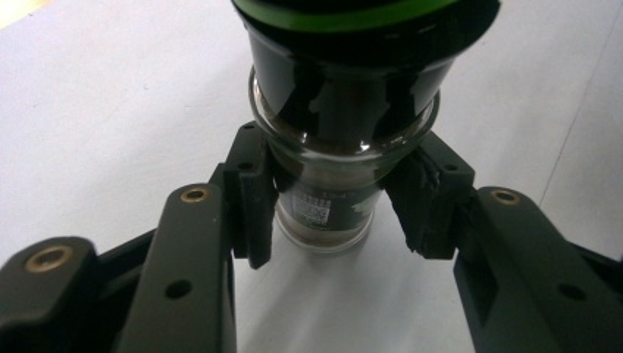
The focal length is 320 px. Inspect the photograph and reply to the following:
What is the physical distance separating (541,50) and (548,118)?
0.172 ft

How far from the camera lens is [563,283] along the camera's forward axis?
1.69 inches

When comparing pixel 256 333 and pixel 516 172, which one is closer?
pixel 256 333

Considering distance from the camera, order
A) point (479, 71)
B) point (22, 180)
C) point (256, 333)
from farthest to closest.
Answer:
point (479, 71), point (22, 180), point (256, 333)

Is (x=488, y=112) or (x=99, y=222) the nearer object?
(x=99, y=222)

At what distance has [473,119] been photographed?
16.3 centimetres

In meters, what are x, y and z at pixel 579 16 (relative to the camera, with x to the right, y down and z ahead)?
(0.172, -0.103, 0.204)

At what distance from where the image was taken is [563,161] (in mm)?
153

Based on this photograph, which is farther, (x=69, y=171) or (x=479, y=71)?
(x=479, y=71)

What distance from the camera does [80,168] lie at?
0.15 metres

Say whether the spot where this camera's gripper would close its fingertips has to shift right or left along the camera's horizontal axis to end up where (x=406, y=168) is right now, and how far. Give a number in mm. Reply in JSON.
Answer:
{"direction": "right", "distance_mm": 18}

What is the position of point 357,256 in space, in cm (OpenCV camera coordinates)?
(1.9, 3.2, 13.0)

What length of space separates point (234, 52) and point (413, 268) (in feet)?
0.49

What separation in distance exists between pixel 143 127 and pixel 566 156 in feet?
0.68

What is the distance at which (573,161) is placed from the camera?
0.501ft

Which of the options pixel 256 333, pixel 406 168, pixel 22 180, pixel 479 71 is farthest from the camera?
pixel 479 71

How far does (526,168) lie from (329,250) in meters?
0.10

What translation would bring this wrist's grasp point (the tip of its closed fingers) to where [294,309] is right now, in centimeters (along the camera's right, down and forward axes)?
(-1.1, 5.5, 1.3)

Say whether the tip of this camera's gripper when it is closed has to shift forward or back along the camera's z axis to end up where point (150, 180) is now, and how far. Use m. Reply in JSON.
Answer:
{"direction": "forward", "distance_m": 0.036}

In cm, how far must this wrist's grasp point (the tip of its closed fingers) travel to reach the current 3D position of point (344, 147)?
4.9

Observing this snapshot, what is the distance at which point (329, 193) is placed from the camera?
0.243 feet

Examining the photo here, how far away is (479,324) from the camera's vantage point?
0.184ft

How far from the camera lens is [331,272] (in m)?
0.13

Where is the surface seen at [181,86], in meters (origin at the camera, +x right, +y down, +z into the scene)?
(-0.070, -0.049, 0.170)

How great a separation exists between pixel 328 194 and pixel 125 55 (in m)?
0.17

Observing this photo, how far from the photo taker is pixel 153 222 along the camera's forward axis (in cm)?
13.5

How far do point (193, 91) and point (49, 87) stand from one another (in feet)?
0.25
